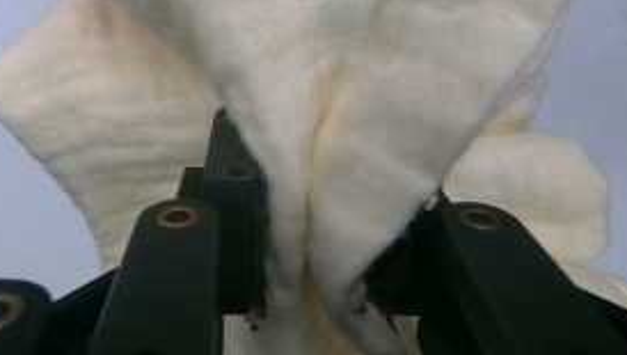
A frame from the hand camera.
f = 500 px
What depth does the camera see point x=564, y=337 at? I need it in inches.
2.2
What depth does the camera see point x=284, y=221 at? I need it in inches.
3.6
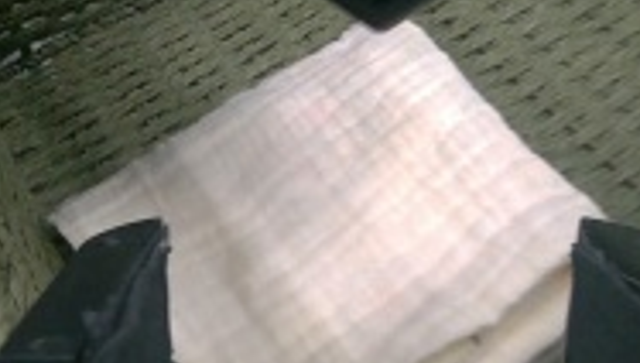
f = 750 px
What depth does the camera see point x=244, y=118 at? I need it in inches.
10.4
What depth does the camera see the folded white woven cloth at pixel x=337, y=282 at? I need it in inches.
9.1
